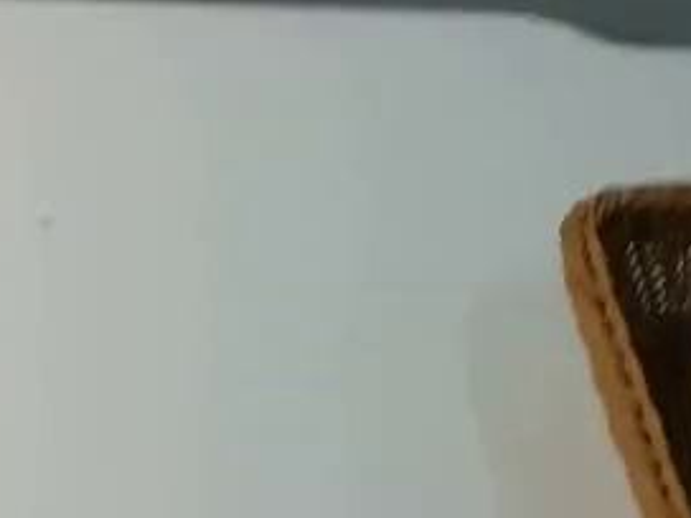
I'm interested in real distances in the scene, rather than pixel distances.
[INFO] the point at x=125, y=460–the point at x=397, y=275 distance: 150 mm.
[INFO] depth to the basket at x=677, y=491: 468 mm.
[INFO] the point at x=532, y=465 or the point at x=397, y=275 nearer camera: The point at x=532, y=465.
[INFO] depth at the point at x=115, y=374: 596 mm.
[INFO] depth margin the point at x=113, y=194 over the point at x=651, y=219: 98 mm.
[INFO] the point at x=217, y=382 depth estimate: 594 mm.
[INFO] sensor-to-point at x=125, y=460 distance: 560 mm.
